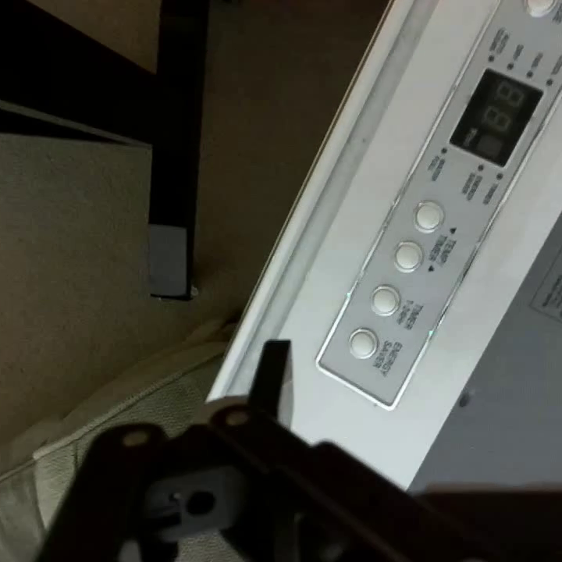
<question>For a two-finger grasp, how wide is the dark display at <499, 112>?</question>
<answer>30mm</answer>
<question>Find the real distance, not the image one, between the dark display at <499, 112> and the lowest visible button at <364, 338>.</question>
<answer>131mm</answer>
